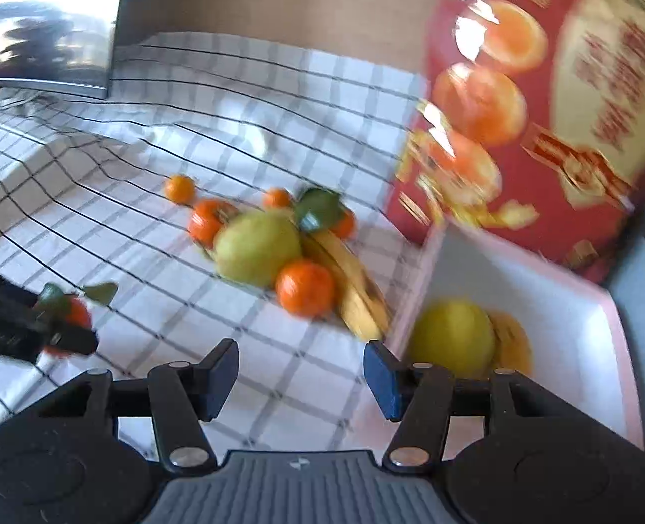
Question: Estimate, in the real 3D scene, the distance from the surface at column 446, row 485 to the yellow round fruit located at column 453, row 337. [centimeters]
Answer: 18.9 centimeters

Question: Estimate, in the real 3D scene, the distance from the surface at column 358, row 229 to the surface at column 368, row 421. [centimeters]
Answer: 23.8 centimeters

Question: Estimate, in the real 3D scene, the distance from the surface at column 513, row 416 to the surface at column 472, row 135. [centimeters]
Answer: 30.0 centimeters

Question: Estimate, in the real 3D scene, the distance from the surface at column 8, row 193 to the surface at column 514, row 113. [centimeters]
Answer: 52.9 centimeters

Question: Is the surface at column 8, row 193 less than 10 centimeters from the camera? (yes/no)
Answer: No

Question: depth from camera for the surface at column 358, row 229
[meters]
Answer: 0.401 meters

